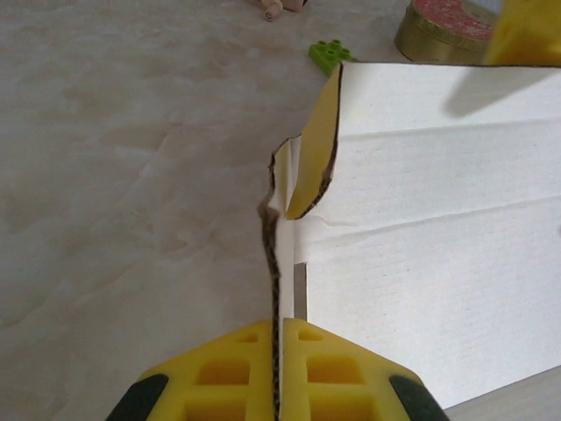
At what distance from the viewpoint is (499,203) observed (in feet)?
0.419

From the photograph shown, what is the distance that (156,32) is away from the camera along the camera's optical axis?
1.013ft

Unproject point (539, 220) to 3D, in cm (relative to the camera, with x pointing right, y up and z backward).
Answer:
(10.6, -0.3, -13.7)

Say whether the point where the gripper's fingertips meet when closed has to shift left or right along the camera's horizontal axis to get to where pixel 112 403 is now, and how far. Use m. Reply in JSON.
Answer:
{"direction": "left", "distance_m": 0.067}

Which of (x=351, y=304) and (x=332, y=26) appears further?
(x=332, y=26)

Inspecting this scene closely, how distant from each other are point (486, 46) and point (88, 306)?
39.0cm

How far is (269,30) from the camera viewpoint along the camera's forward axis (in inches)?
13.59

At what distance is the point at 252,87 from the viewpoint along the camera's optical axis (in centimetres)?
28.3

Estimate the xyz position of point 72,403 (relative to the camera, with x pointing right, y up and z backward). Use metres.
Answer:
(-0.082, -0.076, -0.137)

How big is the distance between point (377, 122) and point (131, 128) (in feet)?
0.614

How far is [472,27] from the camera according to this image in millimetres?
335

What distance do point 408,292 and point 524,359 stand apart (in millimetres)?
92

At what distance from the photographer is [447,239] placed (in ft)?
0.411

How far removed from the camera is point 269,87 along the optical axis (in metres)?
0.287

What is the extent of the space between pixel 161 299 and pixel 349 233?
0.341 feet

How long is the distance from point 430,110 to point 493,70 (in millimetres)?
22

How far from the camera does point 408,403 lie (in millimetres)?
55

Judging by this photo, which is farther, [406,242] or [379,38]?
[379,38]

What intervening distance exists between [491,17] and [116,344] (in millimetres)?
449

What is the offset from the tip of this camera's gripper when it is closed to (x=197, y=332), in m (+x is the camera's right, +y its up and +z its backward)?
(-0.037, -0.022, -0.068)

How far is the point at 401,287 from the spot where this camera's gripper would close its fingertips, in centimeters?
5.5

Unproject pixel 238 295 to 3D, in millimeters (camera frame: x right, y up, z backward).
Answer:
(-18, -42, -176)

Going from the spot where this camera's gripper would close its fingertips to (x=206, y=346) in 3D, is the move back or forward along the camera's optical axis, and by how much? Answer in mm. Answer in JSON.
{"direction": "back", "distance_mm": 18}

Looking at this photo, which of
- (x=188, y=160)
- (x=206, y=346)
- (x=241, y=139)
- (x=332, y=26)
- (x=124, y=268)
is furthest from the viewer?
(x=332, y=26)

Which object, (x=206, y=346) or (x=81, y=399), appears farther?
(x=81, y=399)

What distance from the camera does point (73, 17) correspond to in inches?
11.79

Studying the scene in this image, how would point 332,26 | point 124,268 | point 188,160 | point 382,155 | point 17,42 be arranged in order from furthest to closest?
point 332,26
point 17,42
point 188,160
point 124,268
point 382,155
